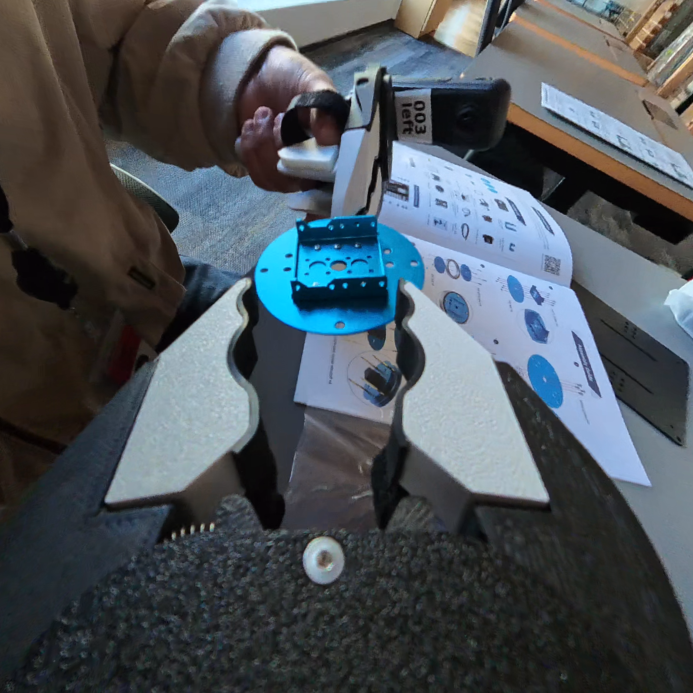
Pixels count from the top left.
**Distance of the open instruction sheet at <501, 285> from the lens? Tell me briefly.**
About 36.6 centimeters.

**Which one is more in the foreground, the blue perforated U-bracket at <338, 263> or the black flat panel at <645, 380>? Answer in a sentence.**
Pretty sure it's the blue perforated U-bracket.

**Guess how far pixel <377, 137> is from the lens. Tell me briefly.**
Depth: 21.6 centimeters.

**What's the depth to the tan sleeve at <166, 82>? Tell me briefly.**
Maybe 26.4 centimeters.

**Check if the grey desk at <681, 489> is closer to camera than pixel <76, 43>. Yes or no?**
No

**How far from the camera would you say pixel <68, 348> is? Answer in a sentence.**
It's 22.7 centimeters away.

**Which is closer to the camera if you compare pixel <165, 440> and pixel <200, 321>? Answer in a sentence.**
Pixel <165, 440> is the nearer one.

